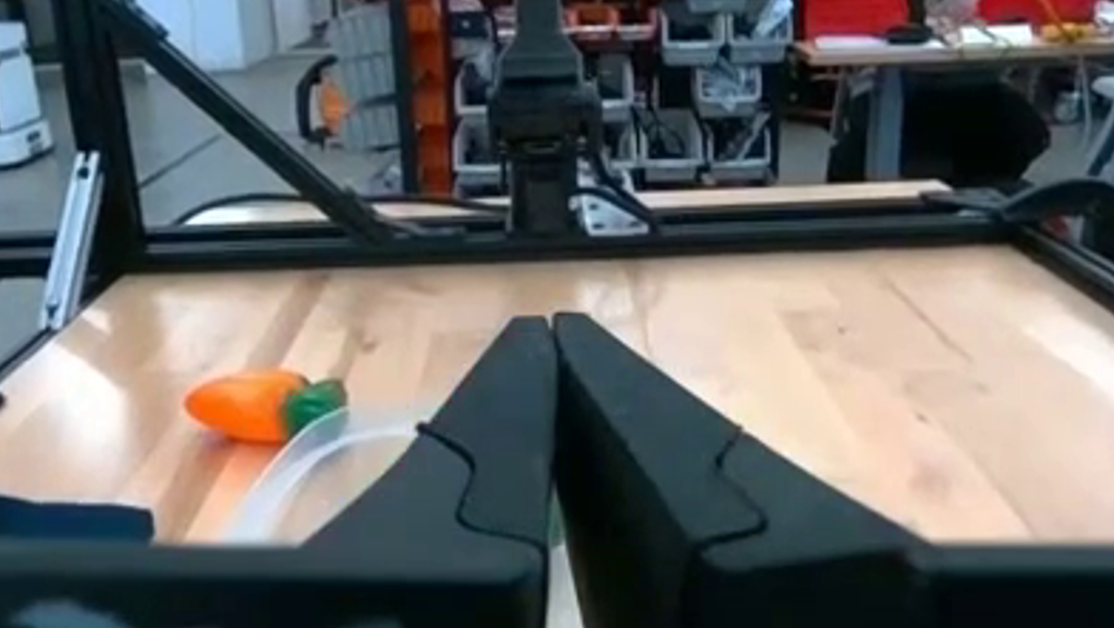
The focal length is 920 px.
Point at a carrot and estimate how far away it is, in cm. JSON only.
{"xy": [254, 404], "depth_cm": 51.0}
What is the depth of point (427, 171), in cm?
318.2
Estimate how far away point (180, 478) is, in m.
0.494
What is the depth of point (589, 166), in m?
0.810
